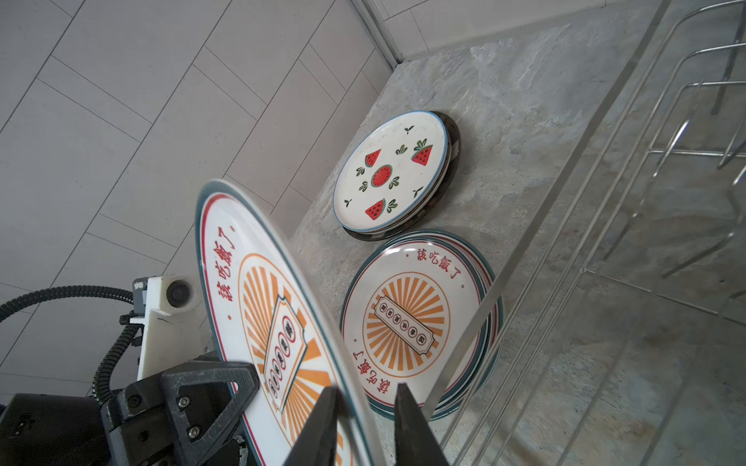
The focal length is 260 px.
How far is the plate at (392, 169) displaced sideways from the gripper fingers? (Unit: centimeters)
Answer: Right: 5.6 cm.
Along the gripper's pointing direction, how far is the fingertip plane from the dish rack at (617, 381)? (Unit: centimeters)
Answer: 6.8 cm.
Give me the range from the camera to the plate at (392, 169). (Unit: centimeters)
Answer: 41.1 cm.
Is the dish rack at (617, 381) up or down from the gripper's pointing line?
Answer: Down.
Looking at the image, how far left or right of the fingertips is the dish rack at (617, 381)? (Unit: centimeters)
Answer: Right: 19.3 cm.
